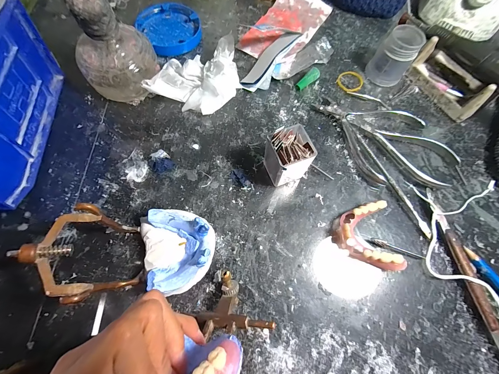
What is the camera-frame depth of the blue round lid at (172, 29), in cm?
29.9
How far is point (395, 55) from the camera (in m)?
0.257
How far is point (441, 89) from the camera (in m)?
0.256
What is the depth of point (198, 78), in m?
0.241
